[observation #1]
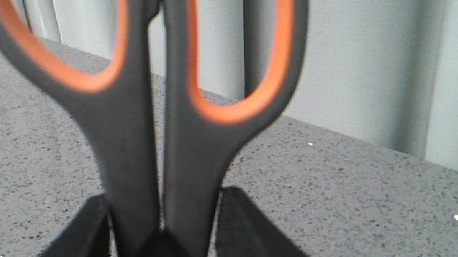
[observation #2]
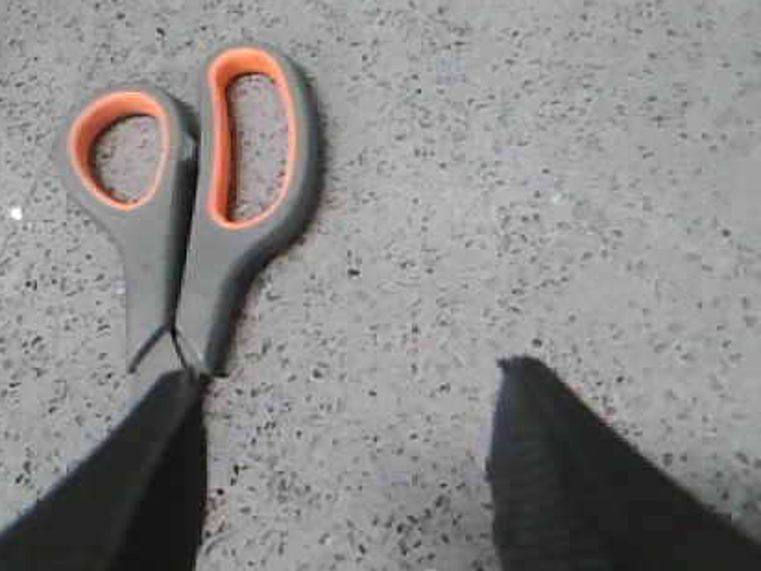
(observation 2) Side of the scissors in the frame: left.
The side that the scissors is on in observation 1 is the left.
